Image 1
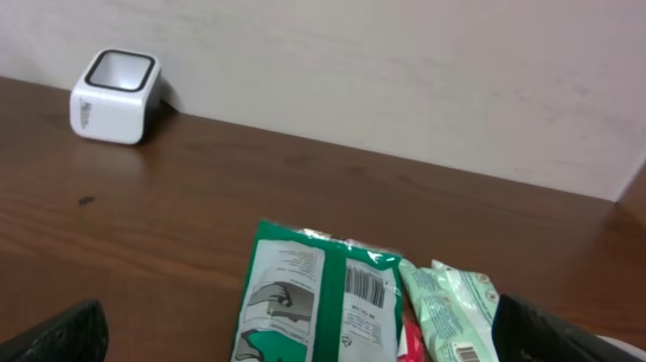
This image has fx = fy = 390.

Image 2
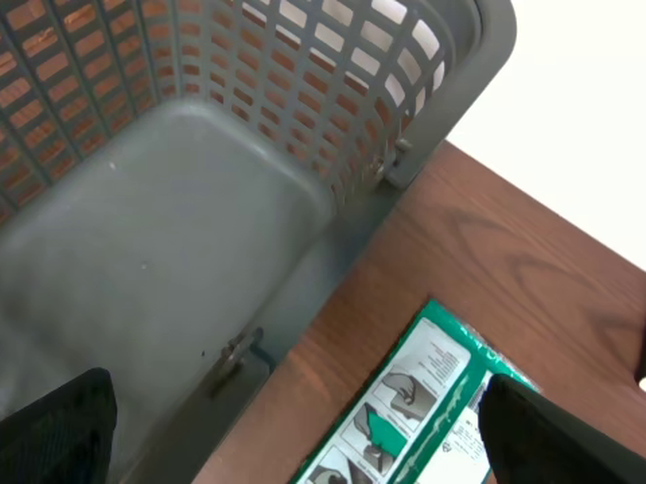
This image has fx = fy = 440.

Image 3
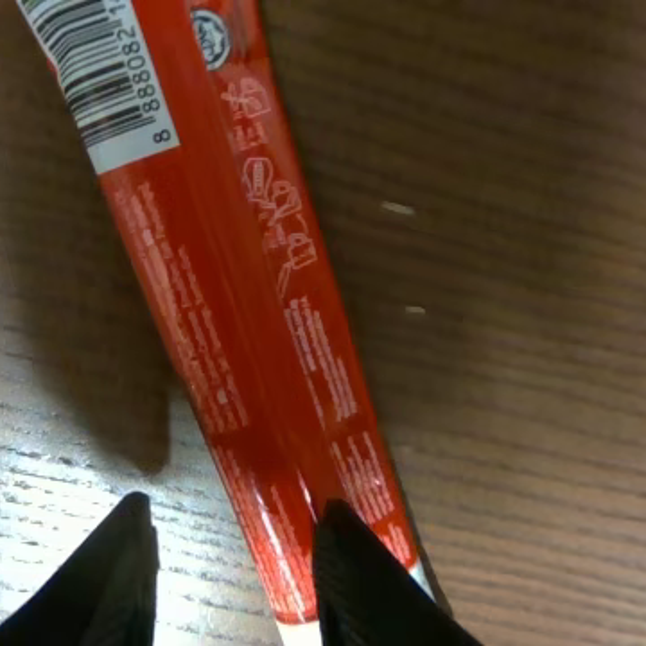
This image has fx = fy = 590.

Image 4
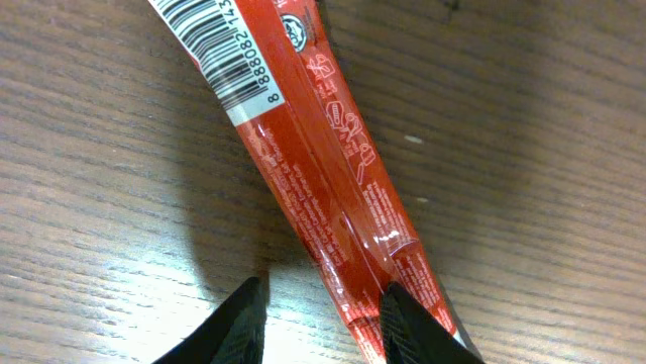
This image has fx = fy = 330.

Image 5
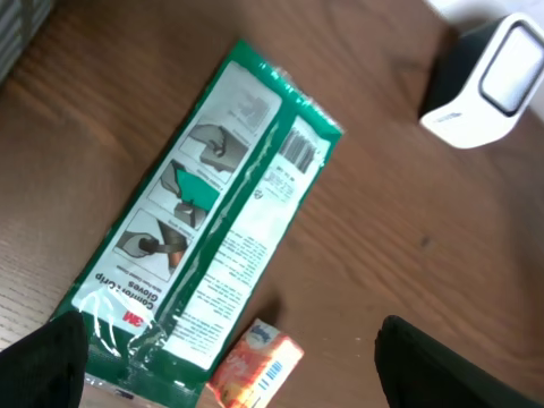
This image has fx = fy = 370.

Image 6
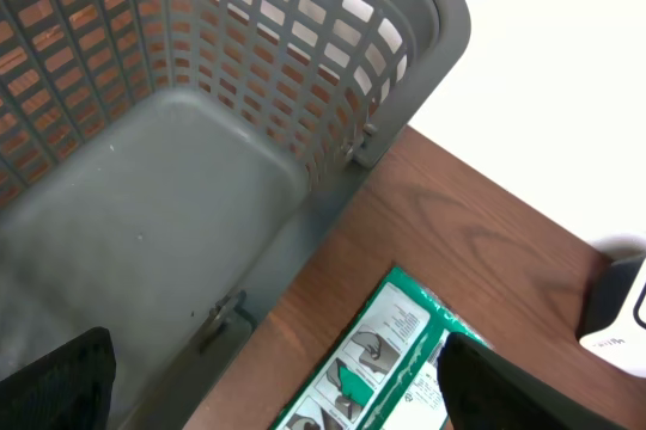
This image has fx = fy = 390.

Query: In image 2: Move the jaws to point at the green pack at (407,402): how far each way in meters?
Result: The offset is 0.099 metres to the right and 0.240 metres down.
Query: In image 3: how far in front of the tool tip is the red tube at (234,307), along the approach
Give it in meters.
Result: 0.009 metres more.
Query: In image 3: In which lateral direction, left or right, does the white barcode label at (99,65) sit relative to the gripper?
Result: Hmm, left.
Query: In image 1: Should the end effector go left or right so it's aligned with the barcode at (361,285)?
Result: Right for the barcode at (361,285).
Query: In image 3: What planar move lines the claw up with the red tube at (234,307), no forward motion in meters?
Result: 0.000 metres to the right and 0.036 metres up should do it.
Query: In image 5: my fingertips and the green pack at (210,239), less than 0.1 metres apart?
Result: no
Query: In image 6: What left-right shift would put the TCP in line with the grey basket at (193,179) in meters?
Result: Around 0.103 metres to the left.
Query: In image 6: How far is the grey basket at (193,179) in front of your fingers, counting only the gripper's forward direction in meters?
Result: About 0.364 metres along the axis.
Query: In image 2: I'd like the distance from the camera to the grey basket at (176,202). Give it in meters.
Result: It's 0.450 metres away.
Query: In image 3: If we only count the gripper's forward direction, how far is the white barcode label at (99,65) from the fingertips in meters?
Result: I'd say 0.015 metres.
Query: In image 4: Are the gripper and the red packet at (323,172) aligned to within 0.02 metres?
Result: no
